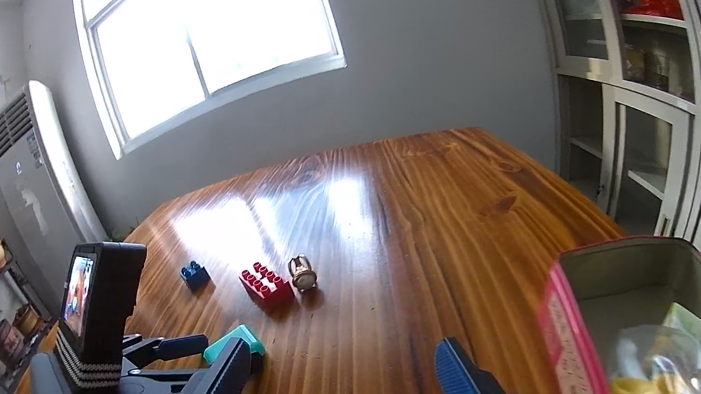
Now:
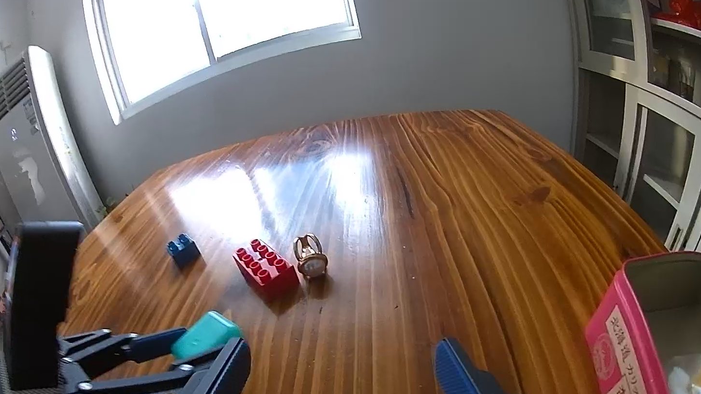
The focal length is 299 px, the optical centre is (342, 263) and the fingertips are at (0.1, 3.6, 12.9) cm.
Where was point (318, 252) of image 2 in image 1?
[308, 269]
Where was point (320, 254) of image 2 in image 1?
[310, 271]
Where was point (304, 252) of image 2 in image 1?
[297, 270]
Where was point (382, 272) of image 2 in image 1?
[362, 282]
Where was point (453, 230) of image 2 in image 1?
[423, 243]
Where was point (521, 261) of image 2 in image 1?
[480, 263]
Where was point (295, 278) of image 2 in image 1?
[291, 291]
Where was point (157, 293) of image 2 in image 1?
[172, 314]
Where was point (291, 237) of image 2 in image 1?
[287, 258]
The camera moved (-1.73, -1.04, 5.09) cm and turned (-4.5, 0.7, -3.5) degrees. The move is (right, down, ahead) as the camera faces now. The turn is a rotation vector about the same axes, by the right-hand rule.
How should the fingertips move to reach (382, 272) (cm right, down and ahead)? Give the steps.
In image 1: (362, 282)
Lens distortion: small
Corrected for the turn = (362, 282) rotated by (4.5, -0.7, 3.5) degrees = (358, 260)
Disparity in x = 358 - 382 = -24 px
Pixels from centre = 358 - 342 = 16 px
Depth = (focal length * move right - pixels from centre * move ahead) / disparity = (299 * (-1.73) - 16 * 5.09) / (-24) = (-517.27 - 81.44) / (-24) = -598.71 / (-24) = 24.9 cm
Right of the camera = (x - centre x) * depth / focal length = (382 - 342) * 24.9 / 299 = 3.3 cm
Down from the camera = (y - centre y) * depth / focal length = (272 - 263) * 24.9 / 299 = 0.7 cm
Offset = (right, down, depth) - fingertips = (3.3, 0.7, 24.9) - (0.1, 3.6, 12.9) = (3.2, -2.9, 12.0) cm
Between the fingers? no
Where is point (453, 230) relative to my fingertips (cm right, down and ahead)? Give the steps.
In image 1: (423, 243)
Lens distortion: too large to triangulate
Depth: about 26.3 cm
Right of the camera: about 10.4 cm
Down from the camera: about -3.1 cm
Offset = (right, down, depth) - fingertips = (10.4, -3.1, 26.3) - (0.1, 3.6, 12.9) = (10.3, -6.7, 13.4) cm
Between the fingers? no
